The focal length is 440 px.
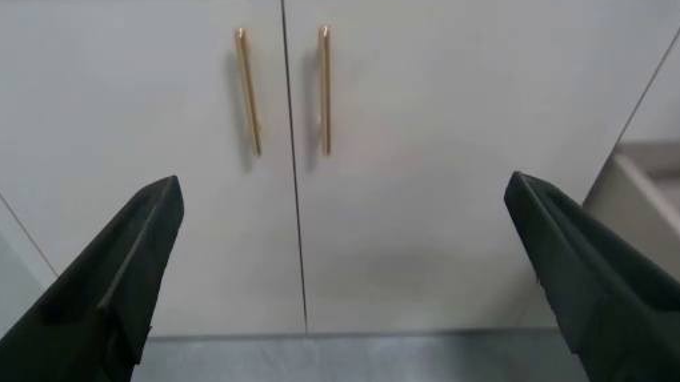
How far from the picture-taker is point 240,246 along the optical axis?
0.63 meters

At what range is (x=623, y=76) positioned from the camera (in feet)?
1.63

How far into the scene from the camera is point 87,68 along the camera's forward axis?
42.7 cm

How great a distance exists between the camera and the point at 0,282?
0.56 m

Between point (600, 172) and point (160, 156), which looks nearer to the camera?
point (160, 156)

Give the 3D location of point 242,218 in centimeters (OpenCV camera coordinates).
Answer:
(-13.6, 3.8, 59.3)

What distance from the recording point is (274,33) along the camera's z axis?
424 millimetres

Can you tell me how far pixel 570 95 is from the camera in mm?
508

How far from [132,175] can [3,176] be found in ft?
0.51

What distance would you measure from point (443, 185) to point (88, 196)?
0.46m

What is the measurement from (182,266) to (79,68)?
1.074ft

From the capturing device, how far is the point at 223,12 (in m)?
0.41

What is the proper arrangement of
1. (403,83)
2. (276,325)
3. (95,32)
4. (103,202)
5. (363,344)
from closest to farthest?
(95,32)
(403,83)
(103,202)
(276,325)
(363,344)

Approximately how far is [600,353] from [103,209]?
0.59 meters

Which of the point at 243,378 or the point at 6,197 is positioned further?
the point at 243,378

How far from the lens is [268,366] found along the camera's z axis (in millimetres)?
871

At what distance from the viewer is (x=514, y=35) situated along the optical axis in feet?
1.48

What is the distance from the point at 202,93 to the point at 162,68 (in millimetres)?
46

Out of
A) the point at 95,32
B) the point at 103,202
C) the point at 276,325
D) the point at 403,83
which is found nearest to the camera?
the point at 95,32

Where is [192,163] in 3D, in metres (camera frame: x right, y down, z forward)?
(-0.180, -0.034, 0.521)

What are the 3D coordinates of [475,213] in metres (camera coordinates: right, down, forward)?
(0.190, 0.032, 0.628)

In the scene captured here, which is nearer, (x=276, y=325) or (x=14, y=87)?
(x=14, y=87)

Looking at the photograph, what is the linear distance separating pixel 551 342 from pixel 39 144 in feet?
3.23
